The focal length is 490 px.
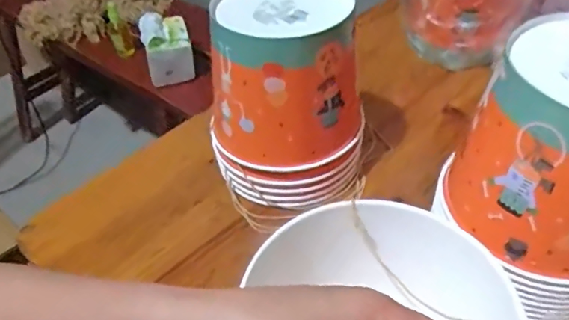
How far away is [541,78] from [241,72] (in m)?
0.233

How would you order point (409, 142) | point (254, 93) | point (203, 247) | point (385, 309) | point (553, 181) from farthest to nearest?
point (409, 142)
point (203, 247)
point (254, 93)
point (553, 181)
point (385, 309)

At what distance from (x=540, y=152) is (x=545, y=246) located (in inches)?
2.91

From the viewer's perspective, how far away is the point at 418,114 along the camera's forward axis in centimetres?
61.3

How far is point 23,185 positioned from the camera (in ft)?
5.305

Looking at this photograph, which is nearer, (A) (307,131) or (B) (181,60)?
(A) (307,131)

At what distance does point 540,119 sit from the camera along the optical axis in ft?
1.016

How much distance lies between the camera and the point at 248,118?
0.453 m

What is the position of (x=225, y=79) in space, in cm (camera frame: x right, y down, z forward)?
(-5.4, -7.3, 44.8)

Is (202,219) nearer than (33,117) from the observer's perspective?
Yes

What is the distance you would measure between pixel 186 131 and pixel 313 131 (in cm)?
20.5

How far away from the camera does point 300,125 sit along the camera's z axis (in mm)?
461

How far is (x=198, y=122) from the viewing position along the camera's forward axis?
0.609 m

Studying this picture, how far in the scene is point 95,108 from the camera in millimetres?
1734

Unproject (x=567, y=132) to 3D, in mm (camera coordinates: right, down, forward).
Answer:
(173, -16, 302)

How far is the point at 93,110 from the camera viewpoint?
173.3 cm

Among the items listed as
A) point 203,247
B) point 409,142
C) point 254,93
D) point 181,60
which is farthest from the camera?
point 181,60

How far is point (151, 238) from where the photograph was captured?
0.499 metres

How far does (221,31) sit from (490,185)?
0.817 ft

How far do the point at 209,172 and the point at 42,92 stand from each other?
4.275 feet

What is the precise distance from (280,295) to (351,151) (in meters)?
0.301

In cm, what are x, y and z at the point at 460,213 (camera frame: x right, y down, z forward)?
(13.9, 4.3, 38.5)

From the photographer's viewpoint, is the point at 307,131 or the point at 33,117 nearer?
the point at 307,131
